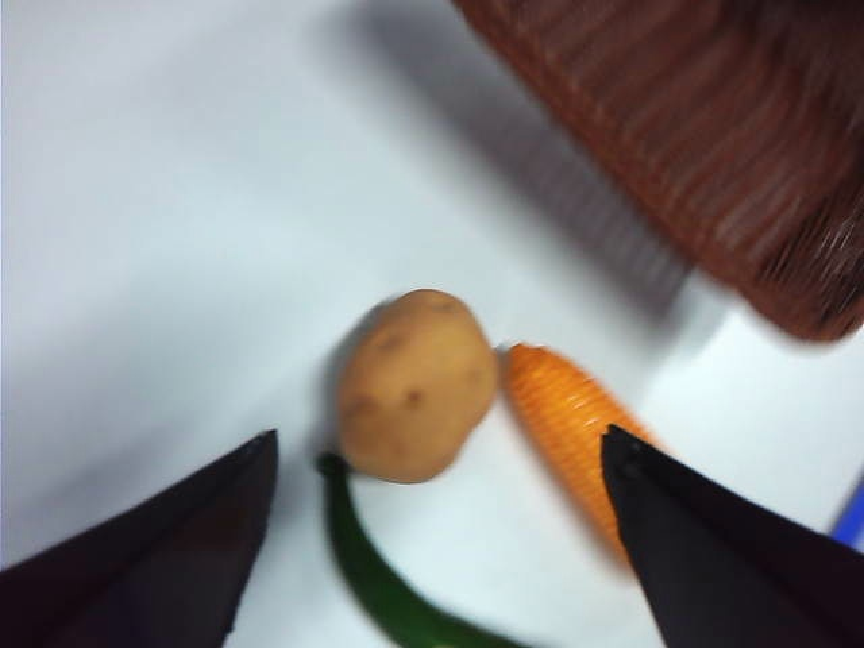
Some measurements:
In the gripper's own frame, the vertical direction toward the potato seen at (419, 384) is down.
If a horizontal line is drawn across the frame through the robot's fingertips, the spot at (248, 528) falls below it.
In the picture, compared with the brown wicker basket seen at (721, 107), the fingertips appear lower.
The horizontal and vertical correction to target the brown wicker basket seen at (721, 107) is 6.3 inches to the right and 2.6 inches up.
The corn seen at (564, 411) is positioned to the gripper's right.
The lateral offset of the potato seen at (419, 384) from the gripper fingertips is 0.4 inches to the left.
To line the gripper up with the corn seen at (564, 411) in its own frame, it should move 2.3 inches to the right and 2.6 inches down.
